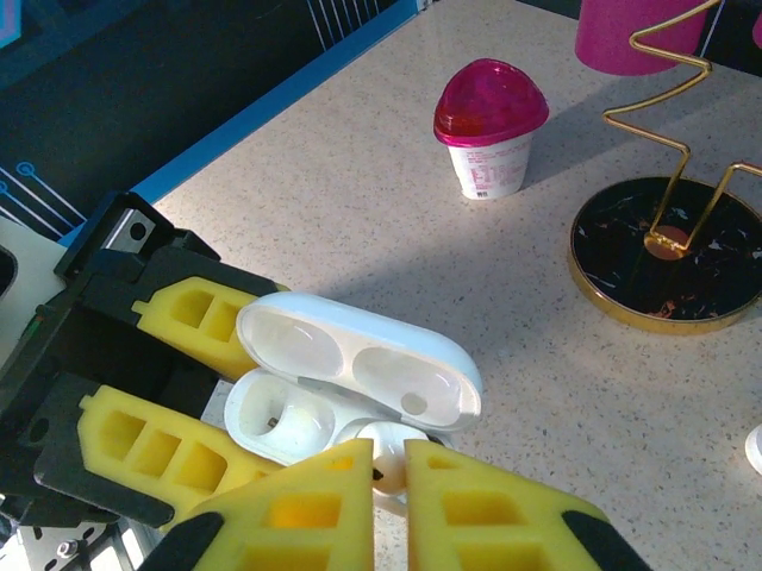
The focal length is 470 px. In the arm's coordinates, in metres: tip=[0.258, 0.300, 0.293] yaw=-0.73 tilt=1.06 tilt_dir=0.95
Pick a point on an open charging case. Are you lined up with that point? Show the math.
Open charging case: pixel (358, 375)
Where the gripper would land if it went straight down: (471, 559)
Offset right in the image ≈ -0.007 m
Offset up in the image ≈ 0.019 m
Image right, in the arm's axes = (cos(yaw), sin(yaw)) = (cos(-0.73), sin(-0.73)) = (0.745, -0.667)
Image up, in the arm's axes = (-sin(yaw), cos(yaw)) = (0.667, 0.745)
Move = offset right * image right + offset up * image up = -0.007 * (0.745, -0.667) + 0.019 * (0.667, 0.745) = (0.007, 0.019) m
Goal = tip + move = (0.258, 0.300) + (0.007, 0.019) = (0.265, 0.319) m
Distance to move = sqrt(0.007^2 + 0.019^2) = 0.02025 m
Lined up (within 0.02 m)? 0.02025 >= 0.02, so no
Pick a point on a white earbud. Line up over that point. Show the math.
White earbud: pixel (383, 452)
Where the gripper would land if it went straight down: (471, 559)
Offset right in the image ≈ -0.002 m
Offset up in the image ≈ 0.002 m
Image right, in the arm's axes = (cos(yaw), sin(yaw)) = (cos(-0.73), sin(-0.73)) = (0.745, -0.667)
Image up, in the arm's axes = (-sin(yaw), cos(yaw)) = (0.667, 0.745)
Move = offset right * image right + offset up * image up = -0.002 * (0.745, -0.667) + 0.002 * (0.667, 0.745) = (0.000, 0.003) m
Goal = tip + move = (0.258, 0.300) + (0.000, 0.003) = (0.258, 0.303) m
Distance to move = sqrt(0.000^2 + 0.003^2) = 0.003 m
Lined up before the move (within 0.02 m)? 0.003 < 0.02, so yes
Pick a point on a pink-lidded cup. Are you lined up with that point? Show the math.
Pink-lidded cup: pixel (488, 132)
Where the gripper would land if it went straight down: (471, 559)
Offset right in the image ≈ 0.055 m
Offset up in the image ≈ 0.308 m
Image right, in the arm's axes = (cos(yaw), sin(yaw)) = (cos(-0.73), sin(-0.73)) = (0.745, -0.667)
Image up, in the arm's axes = (-sin(yaw), cos(yaw)) = (0.667, 0.745)
Move = offset right * image right + offset up * image up = 0.055 * (0.745, -0.667) + 0.308 * (0.667, 0.745) = (0.246, 0.193) m
Goal = tip + move = (0.258, 0.300) + (0.246, 0.193) = (0.504, 0.493) m
Distance to move = sqrt(0.246^2 + 0.193^2) = 0.313 m
Lined up (within 0.02 m)? 0.313 >= 0.02, so no
